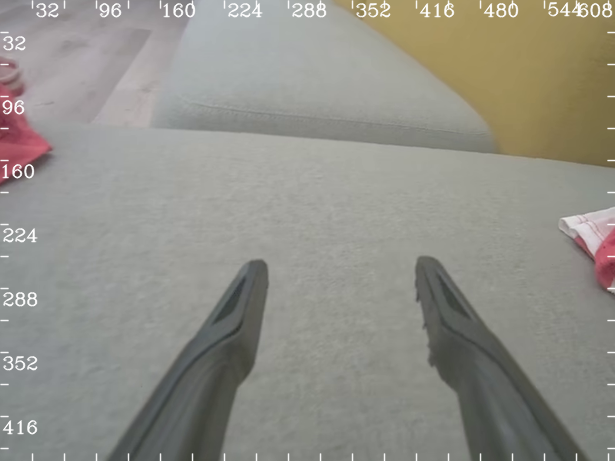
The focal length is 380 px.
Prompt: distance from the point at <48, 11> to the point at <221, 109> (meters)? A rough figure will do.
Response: 2.23

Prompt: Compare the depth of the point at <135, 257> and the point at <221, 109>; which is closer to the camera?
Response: point at <135, 257>

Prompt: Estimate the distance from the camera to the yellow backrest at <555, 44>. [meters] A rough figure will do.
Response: 0.56

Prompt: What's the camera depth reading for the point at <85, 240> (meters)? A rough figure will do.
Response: 0.22

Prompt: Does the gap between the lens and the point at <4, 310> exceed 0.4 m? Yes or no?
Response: No

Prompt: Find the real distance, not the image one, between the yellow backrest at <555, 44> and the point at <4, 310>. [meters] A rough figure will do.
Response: 0.73

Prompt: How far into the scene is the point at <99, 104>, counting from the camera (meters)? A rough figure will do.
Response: 1.24

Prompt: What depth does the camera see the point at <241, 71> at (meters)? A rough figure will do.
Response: 0.57

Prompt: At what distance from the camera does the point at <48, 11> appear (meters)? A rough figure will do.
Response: 2.06

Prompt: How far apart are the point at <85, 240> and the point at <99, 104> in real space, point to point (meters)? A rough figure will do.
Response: 1.23

